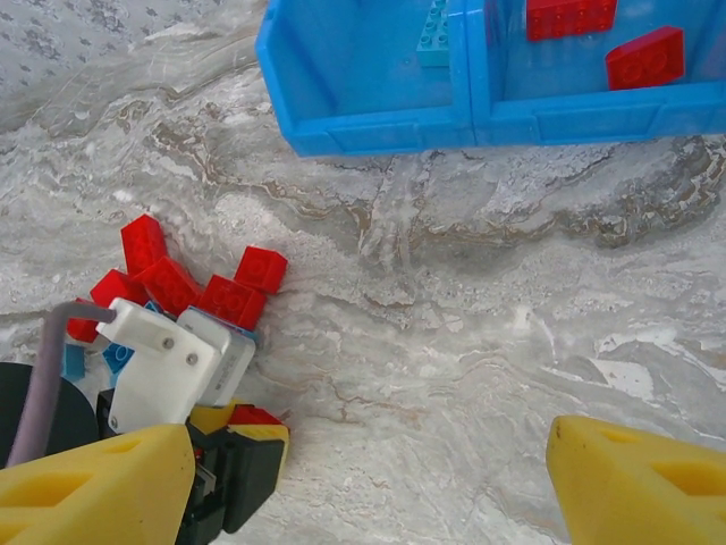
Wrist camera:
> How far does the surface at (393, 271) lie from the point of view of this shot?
About 344 mm.
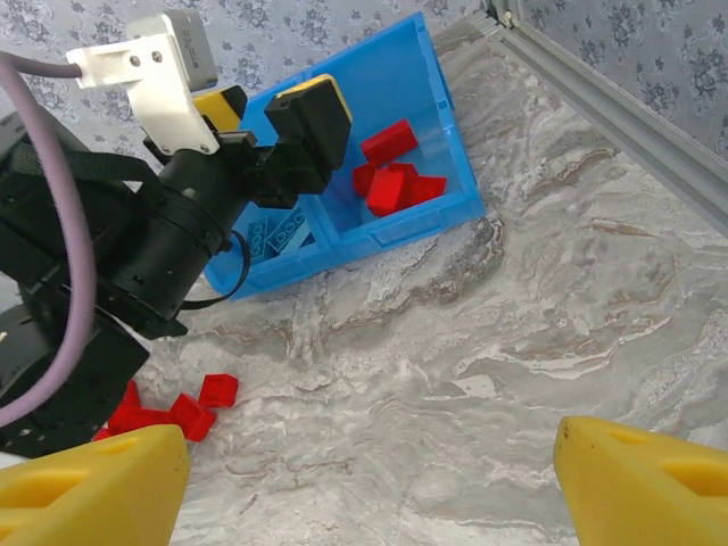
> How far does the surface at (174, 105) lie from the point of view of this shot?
About 260 mm.
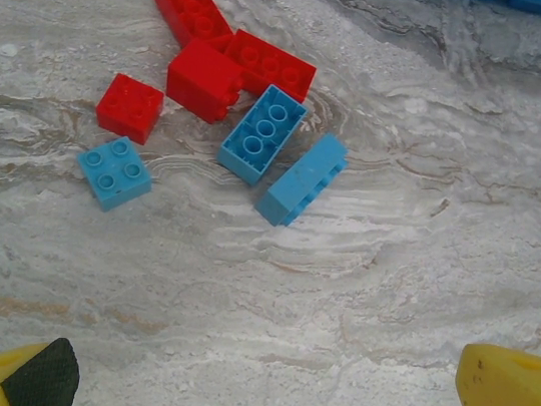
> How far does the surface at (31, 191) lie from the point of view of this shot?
About 226 mm.
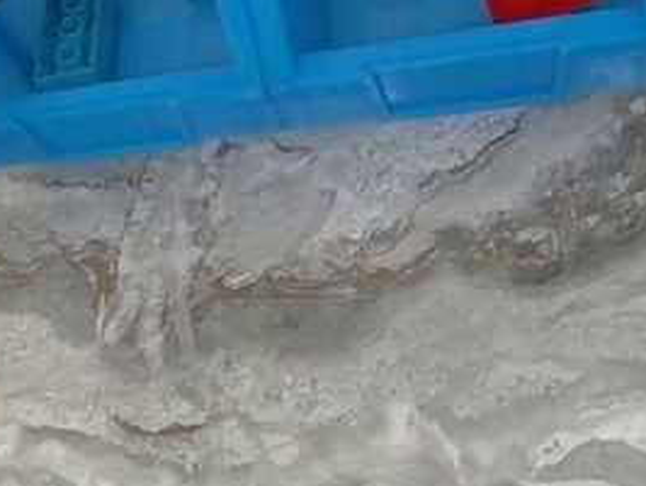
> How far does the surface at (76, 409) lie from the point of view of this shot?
About 389 mm.
